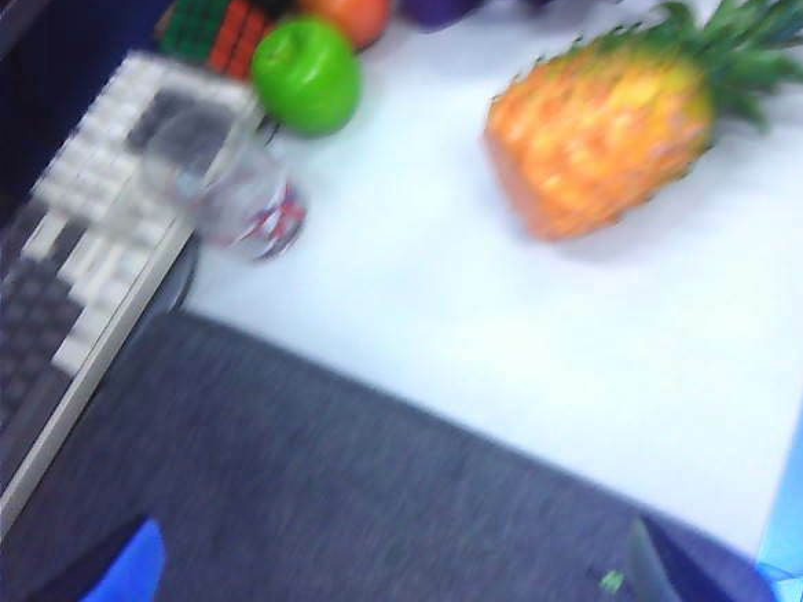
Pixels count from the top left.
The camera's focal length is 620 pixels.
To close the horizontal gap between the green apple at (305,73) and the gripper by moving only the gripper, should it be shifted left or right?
left
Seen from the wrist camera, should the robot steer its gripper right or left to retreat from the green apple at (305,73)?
right
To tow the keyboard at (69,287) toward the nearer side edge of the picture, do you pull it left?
yes
